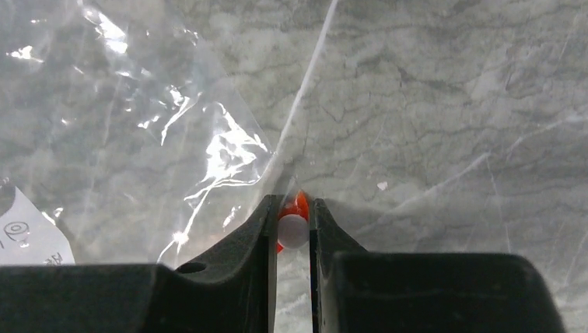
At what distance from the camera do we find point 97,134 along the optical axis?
0.509 feet

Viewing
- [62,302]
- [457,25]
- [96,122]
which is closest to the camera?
[62,302]

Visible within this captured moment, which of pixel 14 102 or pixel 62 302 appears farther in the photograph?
pixel 14 102

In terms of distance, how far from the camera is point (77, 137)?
0.157 m

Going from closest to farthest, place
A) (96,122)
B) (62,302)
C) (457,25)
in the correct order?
(62,302) < (457,25) < (96,122)

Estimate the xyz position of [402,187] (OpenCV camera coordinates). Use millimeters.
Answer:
(48, 9, 147)

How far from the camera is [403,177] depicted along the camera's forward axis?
0.146m

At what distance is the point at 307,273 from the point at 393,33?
0.113m

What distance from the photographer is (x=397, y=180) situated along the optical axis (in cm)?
14.6

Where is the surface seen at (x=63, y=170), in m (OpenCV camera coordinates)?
(-0.107, 0.002, 0.161)

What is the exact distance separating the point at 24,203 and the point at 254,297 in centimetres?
15.3

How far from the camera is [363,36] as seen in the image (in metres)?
0.134

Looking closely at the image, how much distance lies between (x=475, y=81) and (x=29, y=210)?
0.698ft

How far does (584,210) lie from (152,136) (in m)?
0.194

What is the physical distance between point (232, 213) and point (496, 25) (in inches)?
5.37

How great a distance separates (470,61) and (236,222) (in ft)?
0.403

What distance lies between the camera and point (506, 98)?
134 mm

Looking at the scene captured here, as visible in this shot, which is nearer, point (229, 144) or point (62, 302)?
point (62, 302)

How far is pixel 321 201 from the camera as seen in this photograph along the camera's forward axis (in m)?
0.146

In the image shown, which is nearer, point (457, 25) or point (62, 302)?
point (62, 302)

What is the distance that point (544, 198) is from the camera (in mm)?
142

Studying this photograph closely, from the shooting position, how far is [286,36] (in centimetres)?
13.7

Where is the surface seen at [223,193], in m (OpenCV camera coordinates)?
(-0.032, 0.012, 0.156)
